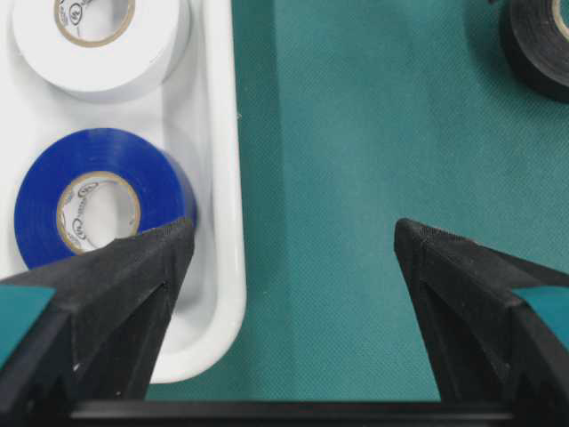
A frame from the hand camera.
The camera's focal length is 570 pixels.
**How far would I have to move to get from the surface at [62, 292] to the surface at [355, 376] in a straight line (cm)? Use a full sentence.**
The segment joining the surface at [62, 292] and the surface at [355, 376] has a length of 16 cm.

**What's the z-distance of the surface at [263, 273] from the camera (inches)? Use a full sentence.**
Along the camera's viewing axis, the surface at [263, 273] is 10 in out.

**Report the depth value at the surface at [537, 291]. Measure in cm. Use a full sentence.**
The surface at [537, 291] appears at a camera distance of 10 cm.

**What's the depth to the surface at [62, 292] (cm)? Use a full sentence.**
The surface at [62, 292] is at a depth of 10 cm.

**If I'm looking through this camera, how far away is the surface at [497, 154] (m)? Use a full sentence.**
The z-distance from the camera to the surface at [497, 154] is 0.24 m.

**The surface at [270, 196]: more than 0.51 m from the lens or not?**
no

